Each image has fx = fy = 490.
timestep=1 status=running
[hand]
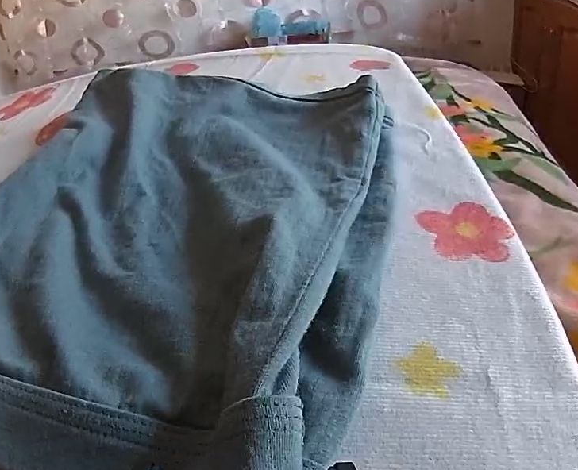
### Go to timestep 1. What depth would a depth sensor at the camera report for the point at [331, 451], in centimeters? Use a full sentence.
Measured from the camera, the point at [331, 451] is 13.5 cm away.

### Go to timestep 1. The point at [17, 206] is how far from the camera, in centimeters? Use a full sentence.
The z-distance from the camera to the point at [17, 206] is 24.0 cm.

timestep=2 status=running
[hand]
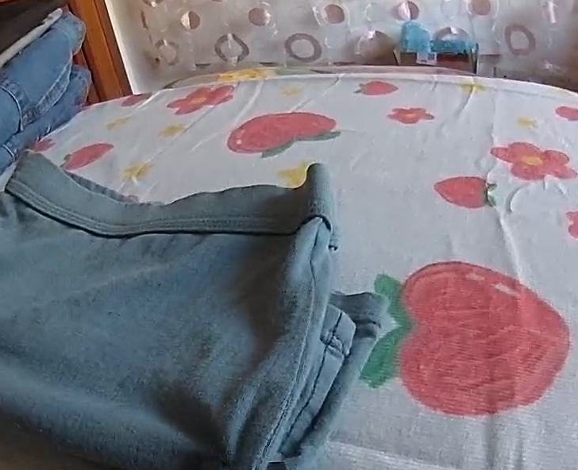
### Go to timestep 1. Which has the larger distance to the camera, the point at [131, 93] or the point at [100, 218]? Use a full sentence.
Between the point at [100, 218] and the point at [131, 93], the one that lies farther from the camera is the point at [131, 93].

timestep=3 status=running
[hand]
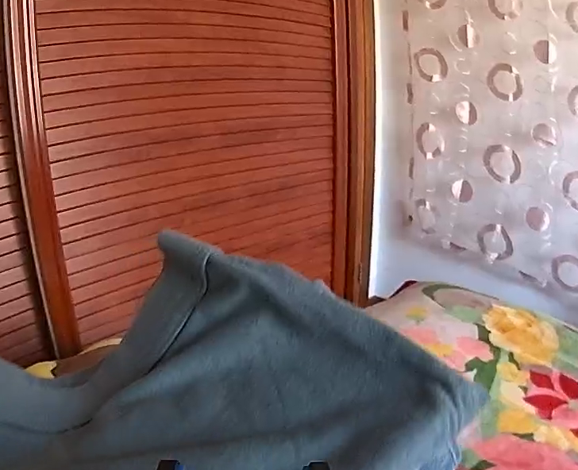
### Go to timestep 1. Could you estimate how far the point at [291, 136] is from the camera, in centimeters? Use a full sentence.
Measured from the camera, the point at [291, 136] is 28.4 cm away.

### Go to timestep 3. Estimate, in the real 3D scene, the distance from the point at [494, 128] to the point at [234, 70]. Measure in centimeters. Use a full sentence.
The 3D distance between the point at [494, 128] and the point at [234, 70] comes to 124.9 cm.

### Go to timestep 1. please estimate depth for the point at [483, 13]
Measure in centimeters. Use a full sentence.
The point at [483, 13] is at a depth of 203.9 cm.

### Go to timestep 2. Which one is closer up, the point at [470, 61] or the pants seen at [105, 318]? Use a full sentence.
Of the two, the point at [470, 61] and the pants seen at [105, 318], the one nearest the camera is the pants seen at [105, 318].

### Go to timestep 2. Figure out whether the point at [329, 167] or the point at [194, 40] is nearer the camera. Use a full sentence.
Of the point at [194, 40] and the point at [329, 167], the shallower in depth is the point at [329, 167].

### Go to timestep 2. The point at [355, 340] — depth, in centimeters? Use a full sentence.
The range from the camera to the point at [355, 340] is 17.7 cm.

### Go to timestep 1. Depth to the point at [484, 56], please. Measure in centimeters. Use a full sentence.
The estimated depth of the point at [484, 56] from the camera is 213.3 cm.

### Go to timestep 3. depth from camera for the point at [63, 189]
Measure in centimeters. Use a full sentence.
In camera coordinates, the point at [63, 189] has a depth of 73.8 cm.

